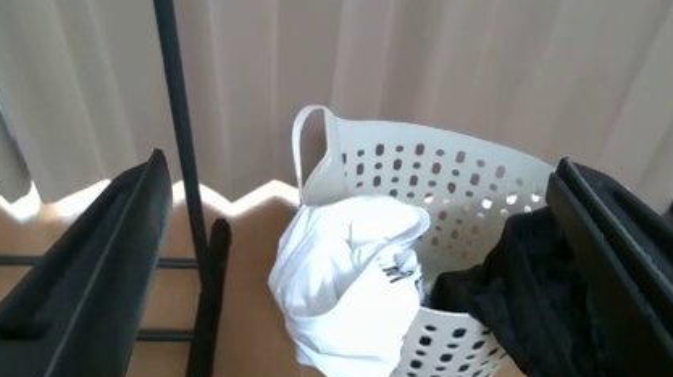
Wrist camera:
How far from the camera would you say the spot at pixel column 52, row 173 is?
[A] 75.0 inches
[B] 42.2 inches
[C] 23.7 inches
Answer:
[B]
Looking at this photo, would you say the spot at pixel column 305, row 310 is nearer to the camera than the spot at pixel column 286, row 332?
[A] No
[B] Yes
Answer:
[B]
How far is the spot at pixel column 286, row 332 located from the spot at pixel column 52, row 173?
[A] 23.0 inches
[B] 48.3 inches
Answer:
[A]
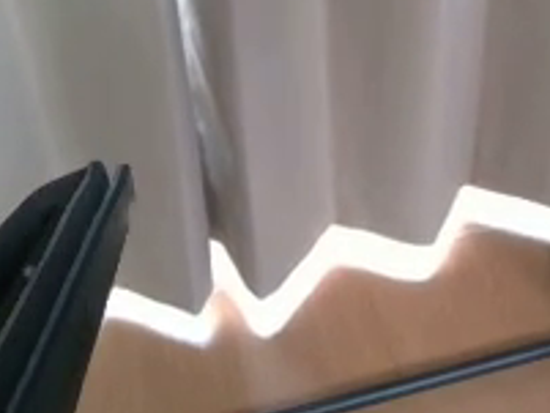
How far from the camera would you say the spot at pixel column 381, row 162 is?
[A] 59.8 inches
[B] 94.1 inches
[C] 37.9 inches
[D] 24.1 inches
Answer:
[C]
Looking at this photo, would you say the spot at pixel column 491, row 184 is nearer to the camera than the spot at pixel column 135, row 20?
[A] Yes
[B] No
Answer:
[B]
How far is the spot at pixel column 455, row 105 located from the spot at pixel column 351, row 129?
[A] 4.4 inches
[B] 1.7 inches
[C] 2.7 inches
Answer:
[A]
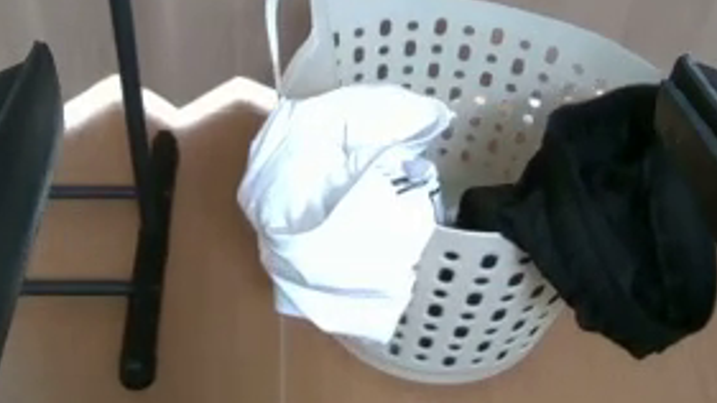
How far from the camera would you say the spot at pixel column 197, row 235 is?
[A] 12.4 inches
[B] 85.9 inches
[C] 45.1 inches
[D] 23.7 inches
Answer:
[C]
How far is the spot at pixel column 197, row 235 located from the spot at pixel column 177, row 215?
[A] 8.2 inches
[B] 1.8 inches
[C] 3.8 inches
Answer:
[B]
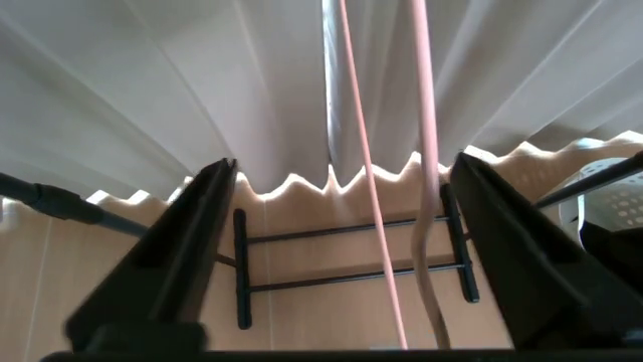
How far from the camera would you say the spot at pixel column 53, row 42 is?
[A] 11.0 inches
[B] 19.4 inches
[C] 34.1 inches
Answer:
[B]
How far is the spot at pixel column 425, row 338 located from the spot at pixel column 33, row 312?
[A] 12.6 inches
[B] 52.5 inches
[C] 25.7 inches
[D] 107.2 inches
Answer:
[B]
